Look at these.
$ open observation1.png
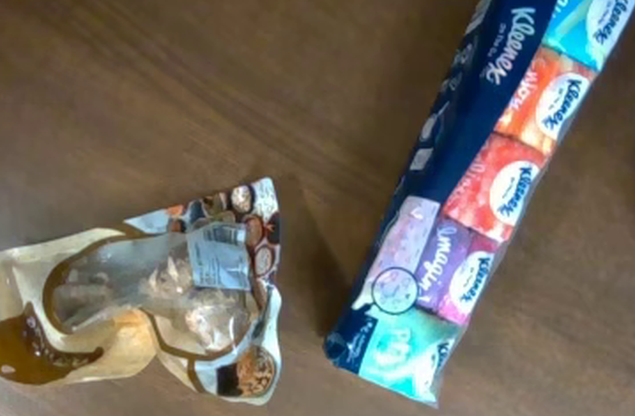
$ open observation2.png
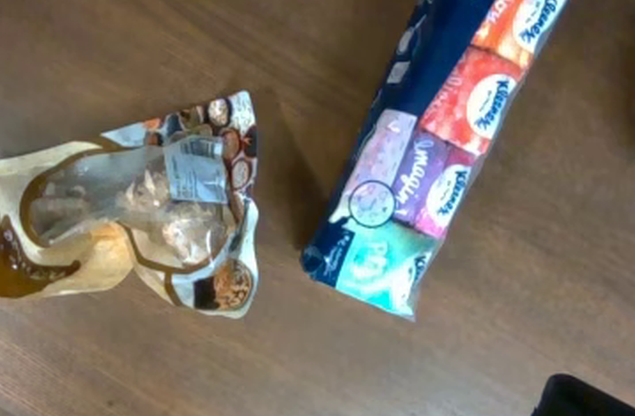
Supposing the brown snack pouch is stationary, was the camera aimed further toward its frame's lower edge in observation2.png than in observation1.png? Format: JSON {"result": "yes"}
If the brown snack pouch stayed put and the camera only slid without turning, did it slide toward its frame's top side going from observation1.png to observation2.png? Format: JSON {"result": "no"}
